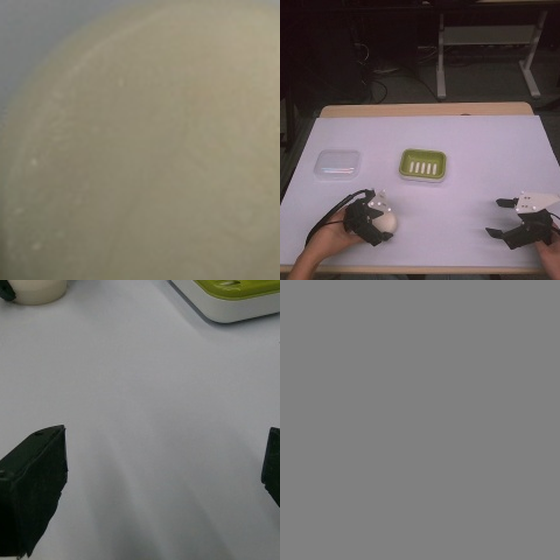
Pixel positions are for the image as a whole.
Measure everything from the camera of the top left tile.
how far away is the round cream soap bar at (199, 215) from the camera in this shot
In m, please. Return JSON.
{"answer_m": 0.069}
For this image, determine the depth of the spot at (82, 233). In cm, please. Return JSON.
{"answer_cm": 7.1}
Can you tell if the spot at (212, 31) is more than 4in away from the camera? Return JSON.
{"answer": false}
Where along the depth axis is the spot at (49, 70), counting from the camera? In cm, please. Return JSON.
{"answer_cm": 7.8}
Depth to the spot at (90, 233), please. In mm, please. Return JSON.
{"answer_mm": 71}
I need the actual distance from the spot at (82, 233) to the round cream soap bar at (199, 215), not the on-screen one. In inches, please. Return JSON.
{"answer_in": 0.6}
